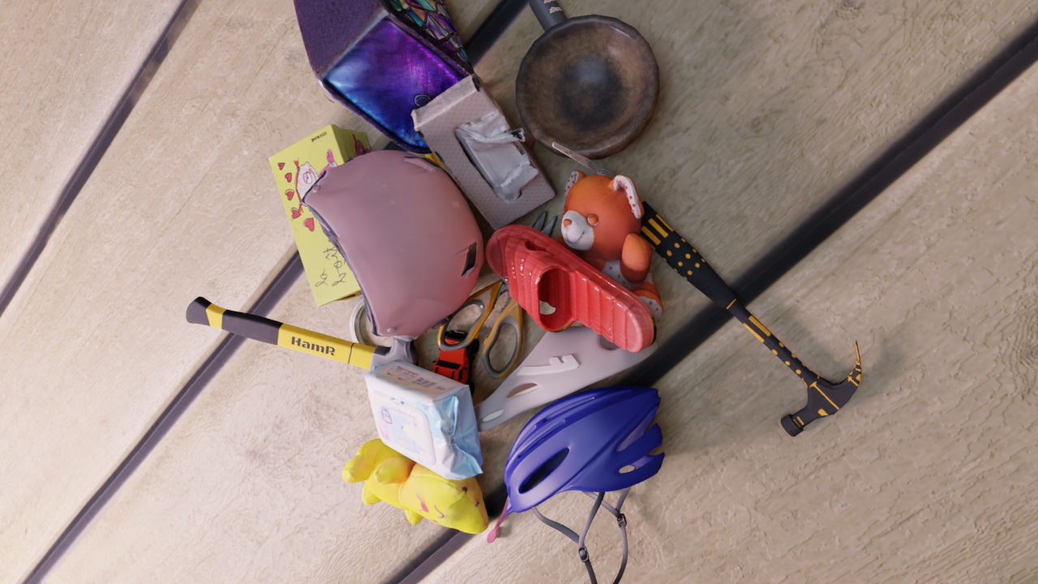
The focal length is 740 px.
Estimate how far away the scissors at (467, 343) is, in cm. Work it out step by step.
Edges: (553, 229), (433, 362)
Physical size across the line of sight ≈ 22.7 cm
Apparent size = √((553 − 433)² + (362 − 229)²) = 179 px
Distance = focal length × physical size / apparent size = 740 × 22.7 / 179 = 93.8 cm
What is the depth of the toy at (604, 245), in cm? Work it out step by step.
Edges: (626, 176), (655, 320)
Physical size across the line of sight ≈ 16.7 cm
Apparent size = √((655 − 626)² + (320 − 176)²) = 147 px
Distance = focal length × physical size / apparent size = 740 × 16.7 / 147 = 84.1 cm
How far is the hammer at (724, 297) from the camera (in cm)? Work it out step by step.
Edges: (642, 202), (806, 425)
Physical size across the line of sight ≈ 31.1 cm
Apparent size = √((806 − 642)² + (425 − 202)²) = 277 px
Distance = focal length × physical size / apparent size = 740 × 31.1 / 277 = 83.1 cm
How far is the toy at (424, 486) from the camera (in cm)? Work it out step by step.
Edges: (345, 464), (488, 521)
Physical size across the line of sight ≈ 20.7 cm
Apparent size = √((488 − 345)² + (521 − 464)²) = 154 px
Distance = focal length × physical size / apparent size = 740 × 20.7 / 154 = 99.5 cm
